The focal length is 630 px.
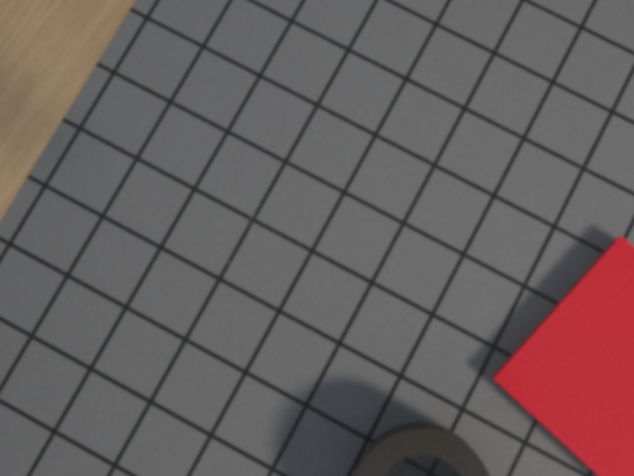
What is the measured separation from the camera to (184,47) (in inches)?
10.36

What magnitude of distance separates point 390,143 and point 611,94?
90 millimetres

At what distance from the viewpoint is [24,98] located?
0.266 meters

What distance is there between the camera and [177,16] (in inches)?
10.46

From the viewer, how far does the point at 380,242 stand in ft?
0.794

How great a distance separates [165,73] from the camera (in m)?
0.262

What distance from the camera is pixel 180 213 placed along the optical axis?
0.252 m

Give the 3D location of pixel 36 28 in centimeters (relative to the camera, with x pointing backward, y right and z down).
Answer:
(-27.1, -11.2, -8.4)

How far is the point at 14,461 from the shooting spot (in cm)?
24.2

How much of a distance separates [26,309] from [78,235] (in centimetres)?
3.4

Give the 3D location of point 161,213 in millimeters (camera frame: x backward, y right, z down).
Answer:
(-253, -59, -9)

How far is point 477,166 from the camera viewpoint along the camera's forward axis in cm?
24.3

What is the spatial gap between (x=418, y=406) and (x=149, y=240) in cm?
12.1
